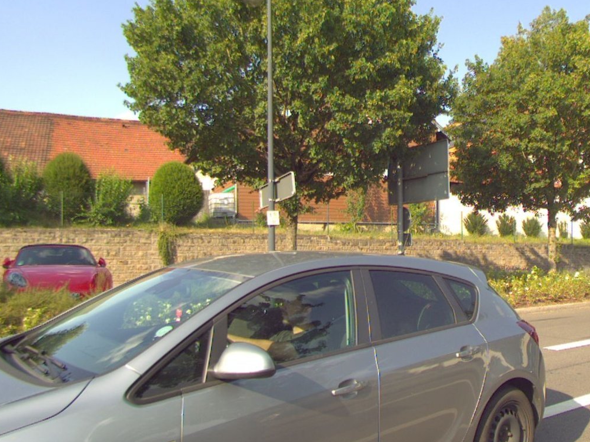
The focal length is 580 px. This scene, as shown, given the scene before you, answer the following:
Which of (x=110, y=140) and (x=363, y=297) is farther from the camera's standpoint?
(x=110, y=140)

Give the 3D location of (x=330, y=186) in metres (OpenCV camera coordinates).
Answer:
(0.92, -0.84, 14.59)

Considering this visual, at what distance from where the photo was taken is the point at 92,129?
4316 centimetres

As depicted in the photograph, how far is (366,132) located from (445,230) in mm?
18256

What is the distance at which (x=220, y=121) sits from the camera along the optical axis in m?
12.6

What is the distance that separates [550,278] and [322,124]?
787cm

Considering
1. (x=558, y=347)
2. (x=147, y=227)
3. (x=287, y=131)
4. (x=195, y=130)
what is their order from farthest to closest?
(x=147, y=227)
(x=287, y=131)
(x=195, y=130)
(x=558, y=347)

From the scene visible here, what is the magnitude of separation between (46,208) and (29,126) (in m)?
22.0

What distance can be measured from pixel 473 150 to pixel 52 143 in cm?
3099

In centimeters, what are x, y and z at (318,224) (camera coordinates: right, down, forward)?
(116, 18, 2733)

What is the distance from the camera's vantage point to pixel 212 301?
271 centimetres

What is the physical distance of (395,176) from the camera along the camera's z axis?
15.6 meters

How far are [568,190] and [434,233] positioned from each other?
11754 millimetres

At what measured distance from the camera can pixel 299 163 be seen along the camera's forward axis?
583 inches

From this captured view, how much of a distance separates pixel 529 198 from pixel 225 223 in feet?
43.4

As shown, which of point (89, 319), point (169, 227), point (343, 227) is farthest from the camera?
point (343, 227)

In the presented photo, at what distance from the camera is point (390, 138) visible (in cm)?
1186

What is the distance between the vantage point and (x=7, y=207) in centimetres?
2151

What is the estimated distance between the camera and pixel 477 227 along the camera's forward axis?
28881mm

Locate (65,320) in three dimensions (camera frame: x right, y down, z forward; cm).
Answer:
(-126, 53, 339)

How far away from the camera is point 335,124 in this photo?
11944mm

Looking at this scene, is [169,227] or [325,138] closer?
[325,138]

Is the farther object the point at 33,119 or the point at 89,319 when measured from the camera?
the point at 33,119
